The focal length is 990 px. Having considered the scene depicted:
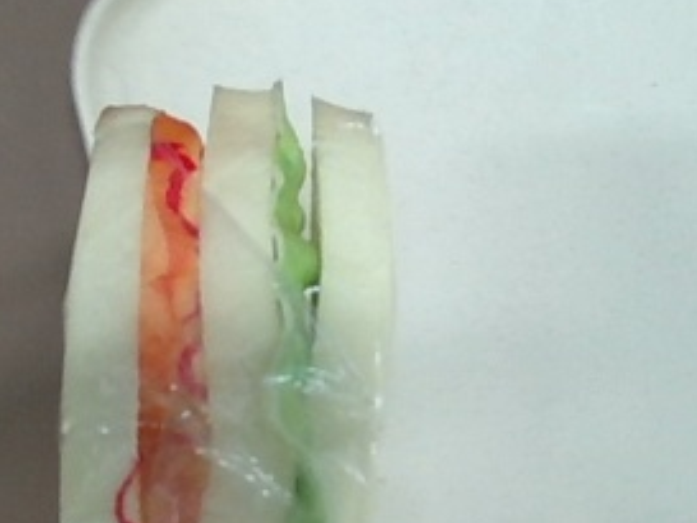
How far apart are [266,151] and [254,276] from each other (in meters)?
0.028

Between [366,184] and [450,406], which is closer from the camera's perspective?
[366,184]

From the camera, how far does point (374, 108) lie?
0.284 metres

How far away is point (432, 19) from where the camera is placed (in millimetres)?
281

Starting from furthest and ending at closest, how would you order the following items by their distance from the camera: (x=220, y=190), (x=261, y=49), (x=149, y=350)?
(x=261, y=49) → (x=220, y=190) → (x=149, y=350)

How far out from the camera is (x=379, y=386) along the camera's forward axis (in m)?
0.158

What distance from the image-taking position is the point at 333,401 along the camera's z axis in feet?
0.501

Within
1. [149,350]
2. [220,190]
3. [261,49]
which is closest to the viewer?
[149,350]

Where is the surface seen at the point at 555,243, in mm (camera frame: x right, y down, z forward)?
(59, -5, 288)

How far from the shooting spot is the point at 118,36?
0.919ft

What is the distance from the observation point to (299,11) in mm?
281

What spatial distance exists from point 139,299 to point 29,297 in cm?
15.3

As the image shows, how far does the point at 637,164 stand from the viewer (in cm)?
28.6

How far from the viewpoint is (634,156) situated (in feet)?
0.937

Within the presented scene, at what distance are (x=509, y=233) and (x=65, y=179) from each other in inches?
5.10

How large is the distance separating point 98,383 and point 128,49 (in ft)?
0.516

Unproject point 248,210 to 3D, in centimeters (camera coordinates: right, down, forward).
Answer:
(-1.7, -0.8, 16.9)

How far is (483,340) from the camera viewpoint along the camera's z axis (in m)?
0.291

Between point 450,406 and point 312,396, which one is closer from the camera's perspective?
point 312,396

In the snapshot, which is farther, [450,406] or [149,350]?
[450,406]

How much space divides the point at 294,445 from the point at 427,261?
5.83 inches

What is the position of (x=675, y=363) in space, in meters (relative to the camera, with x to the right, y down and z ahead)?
(0.096, 0.030, 0.292)
